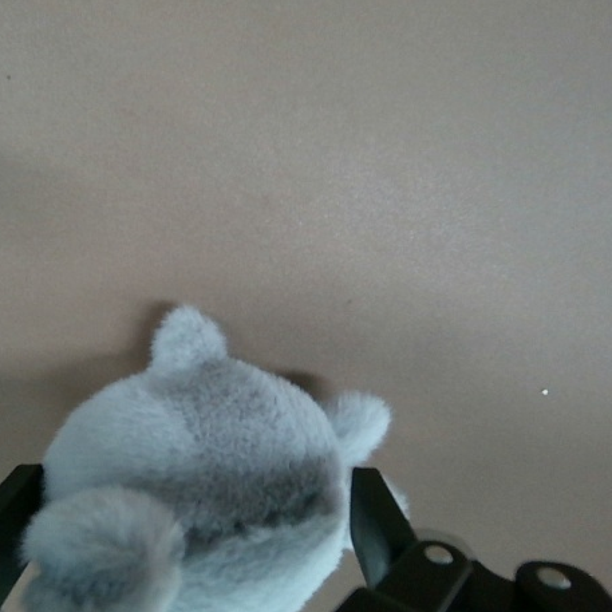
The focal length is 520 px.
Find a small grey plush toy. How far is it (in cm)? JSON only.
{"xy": [200, 469], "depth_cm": 12.8}
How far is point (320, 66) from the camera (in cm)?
16.9
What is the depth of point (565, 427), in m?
0.22
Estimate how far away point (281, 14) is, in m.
0.16
